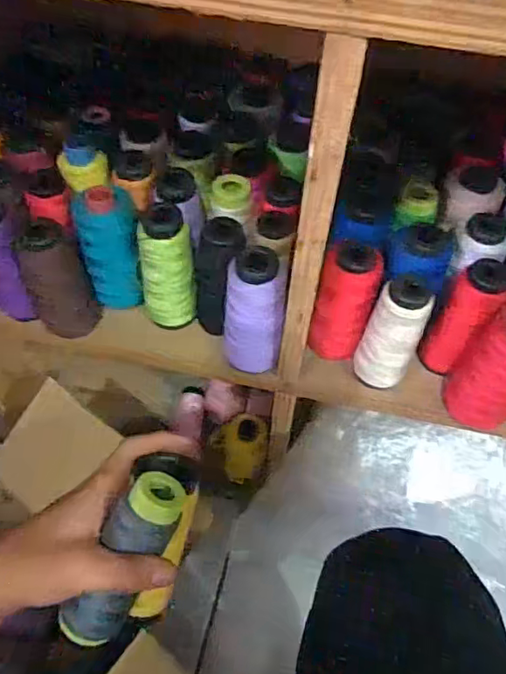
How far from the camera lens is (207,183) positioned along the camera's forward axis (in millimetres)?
449

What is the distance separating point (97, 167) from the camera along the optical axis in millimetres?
464

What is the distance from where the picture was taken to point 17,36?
1.493 ft

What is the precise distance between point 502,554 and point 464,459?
0.316ft

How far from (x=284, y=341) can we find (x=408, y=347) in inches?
3.76

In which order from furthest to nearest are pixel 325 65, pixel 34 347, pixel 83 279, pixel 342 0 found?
pixel 34 347, pixel 83 279, pixel 325 65, pixel 342 0

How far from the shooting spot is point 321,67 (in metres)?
0.247

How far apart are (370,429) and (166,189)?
0.307 m

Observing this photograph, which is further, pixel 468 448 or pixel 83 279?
pixel 468 448

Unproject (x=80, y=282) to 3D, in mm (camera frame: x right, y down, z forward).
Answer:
(-148, -47, 464)

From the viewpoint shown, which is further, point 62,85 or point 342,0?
point 62,85

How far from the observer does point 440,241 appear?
422 mm

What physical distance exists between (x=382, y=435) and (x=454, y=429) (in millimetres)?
70

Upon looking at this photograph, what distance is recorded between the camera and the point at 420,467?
0.532 metres

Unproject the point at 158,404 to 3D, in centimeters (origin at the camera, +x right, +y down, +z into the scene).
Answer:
(-14.7, 10.5, 83.4)

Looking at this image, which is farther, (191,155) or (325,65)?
(191,155)

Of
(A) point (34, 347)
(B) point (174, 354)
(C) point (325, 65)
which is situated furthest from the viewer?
(B) point (174, 354)

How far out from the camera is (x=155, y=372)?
850 mm

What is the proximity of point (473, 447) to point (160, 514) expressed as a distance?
0.355 m

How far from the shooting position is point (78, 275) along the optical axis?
18.20 inches

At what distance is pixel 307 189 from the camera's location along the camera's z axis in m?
0.303

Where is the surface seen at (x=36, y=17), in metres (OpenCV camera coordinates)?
(-0.181, -0.266, 0.453)

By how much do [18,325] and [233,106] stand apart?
36.0 cm
